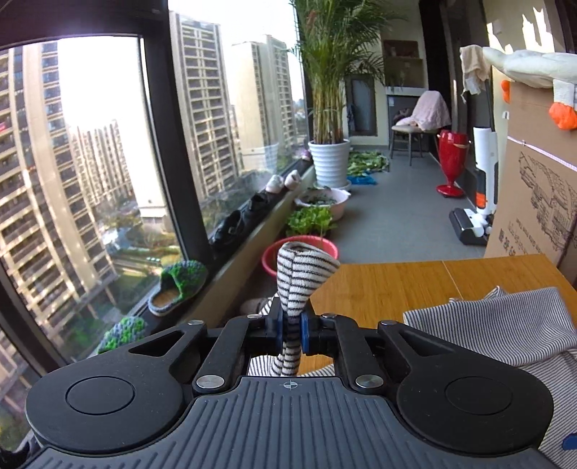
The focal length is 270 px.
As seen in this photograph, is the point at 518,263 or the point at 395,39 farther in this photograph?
the point at 395,39

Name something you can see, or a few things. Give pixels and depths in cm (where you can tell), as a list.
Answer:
- tall palm (332, 65): 166.8 cm
- pink basin (271, 258)
- white ribbed pot (330, 159): 193.2 cm
- striped sleeve (301, 274): 11.4 cm
- wooden table (397, 285): 38.4 cm
- paler basin (325, 202): 165.7 cm

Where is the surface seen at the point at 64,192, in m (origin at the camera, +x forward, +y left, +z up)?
(0.523, 0.601, 0.122)

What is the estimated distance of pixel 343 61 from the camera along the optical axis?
164.4 cm

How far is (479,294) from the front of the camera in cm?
33.2

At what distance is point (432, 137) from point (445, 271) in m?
3.162

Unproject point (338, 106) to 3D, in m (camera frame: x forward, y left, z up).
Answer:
(1.855, -0.372, 1.003)

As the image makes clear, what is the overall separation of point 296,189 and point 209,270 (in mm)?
1024

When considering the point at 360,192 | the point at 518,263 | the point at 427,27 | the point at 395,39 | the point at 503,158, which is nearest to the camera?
the point at 518,263

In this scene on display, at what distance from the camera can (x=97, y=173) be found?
61.9 cm

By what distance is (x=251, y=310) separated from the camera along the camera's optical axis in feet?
3.270

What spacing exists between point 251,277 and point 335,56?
164.1 centimetres

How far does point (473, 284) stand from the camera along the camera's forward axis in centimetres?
35.5

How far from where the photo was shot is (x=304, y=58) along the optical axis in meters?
1.767

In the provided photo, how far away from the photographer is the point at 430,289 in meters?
0.366

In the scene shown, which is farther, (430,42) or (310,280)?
(430,42)

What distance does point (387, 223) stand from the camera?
1.652m

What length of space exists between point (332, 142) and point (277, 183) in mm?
644
